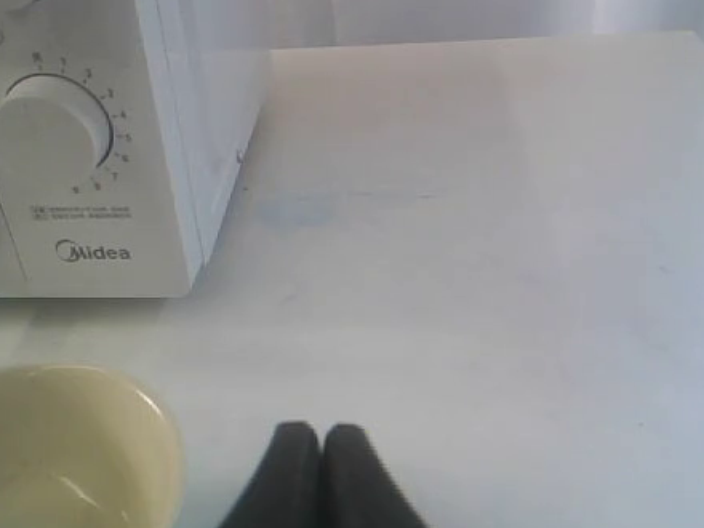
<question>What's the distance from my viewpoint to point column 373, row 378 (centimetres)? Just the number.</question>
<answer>35.3</answer>
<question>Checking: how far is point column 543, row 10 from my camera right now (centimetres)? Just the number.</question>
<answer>74.6</answer>
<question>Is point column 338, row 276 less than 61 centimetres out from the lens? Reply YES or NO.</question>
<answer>YES.</answer>
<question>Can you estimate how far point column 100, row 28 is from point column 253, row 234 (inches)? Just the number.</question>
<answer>7.1</answer>
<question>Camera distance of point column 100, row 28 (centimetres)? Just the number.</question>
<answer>29.8</answer>
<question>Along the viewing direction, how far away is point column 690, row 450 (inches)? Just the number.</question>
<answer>12.3</answer>
